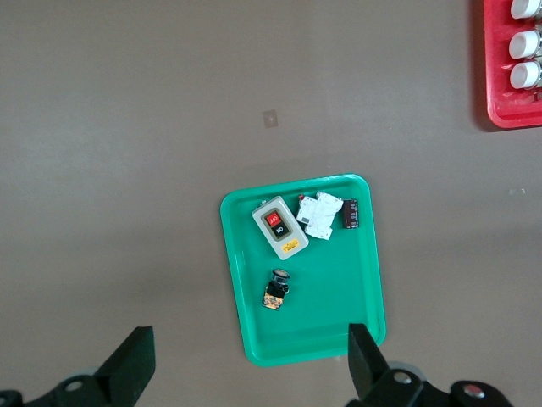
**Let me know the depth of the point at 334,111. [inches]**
22.7 in

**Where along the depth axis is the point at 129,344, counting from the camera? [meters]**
0.130 m

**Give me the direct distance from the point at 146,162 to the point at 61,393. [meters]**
0.524 m

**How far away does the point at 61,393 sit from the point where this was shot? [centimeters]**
10.0 cm

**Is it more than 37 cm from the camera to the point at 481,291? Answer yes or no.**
Yes

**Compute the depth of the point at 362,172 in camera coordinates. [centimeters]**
59.1 cm

